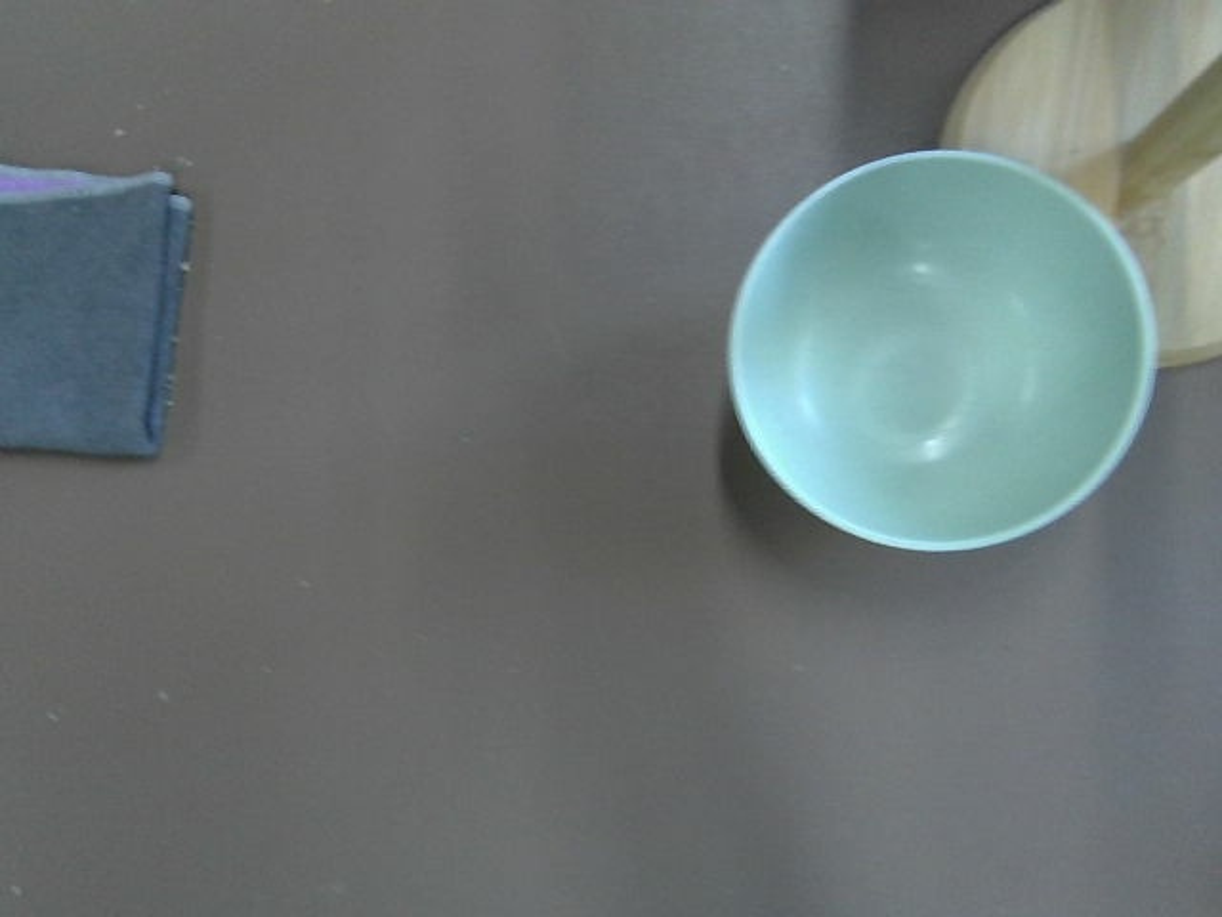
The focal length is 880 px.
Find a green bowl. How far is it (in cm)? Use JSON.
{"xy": [944, 348], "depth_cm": 34.2}
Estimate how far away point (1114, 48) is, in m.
0.341
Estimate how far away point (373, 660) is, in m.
0.371
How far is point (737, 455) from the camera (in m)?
0.355
